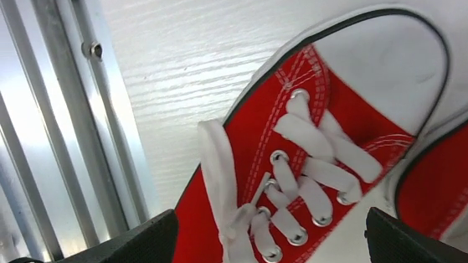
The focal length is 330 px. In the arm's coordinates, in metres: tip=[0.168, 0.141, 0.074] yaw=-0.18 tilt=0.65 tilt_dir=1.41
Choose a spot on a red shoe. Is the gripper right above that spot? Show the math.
Red shoe: pixel (285, 199)
Going straight down, the gripper lands at: (269, 202)
Error right in the image ≈ 0.008 m
Error up in the image ≈ 0.002 m
Image right, in the arm's axes = (cos(yaw), sin(yaw)) = (cos(-0.18), sin(-0.18)) = (0.984, -0.179)
Image up, in the arm's axes = (-sin(yaw), cos(yaw)) = (0.179, 0.984)
Move = error right × image right + error up × image up = 0.008 × (0.984, -0.179) + 0.002 × (0.179, 0.984) = (0.008, 0.001) m
Goal = tip + move = (0.168, 0.141) + (0.008, 0.001) = (0.176, 0.142) m
Distance to move = √(0.008² + 0.001²) = 0.008 m
Lined up (within 0.02 m)? 0.008 < 0.02, so yes
